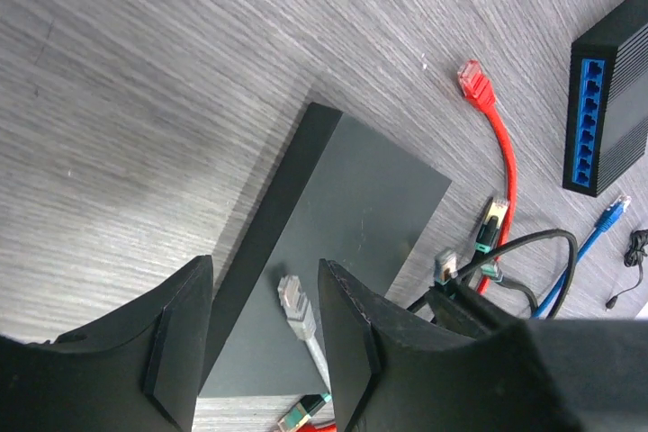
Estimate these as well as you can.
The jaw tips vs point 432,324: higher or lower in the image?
higher
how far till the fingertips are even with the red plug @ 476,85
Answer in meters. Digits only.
0.123
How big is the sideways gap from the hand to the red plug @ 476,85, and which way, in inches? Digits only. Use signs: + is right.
+4.9
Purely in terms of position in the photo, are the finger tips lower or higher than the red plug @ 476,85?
lower
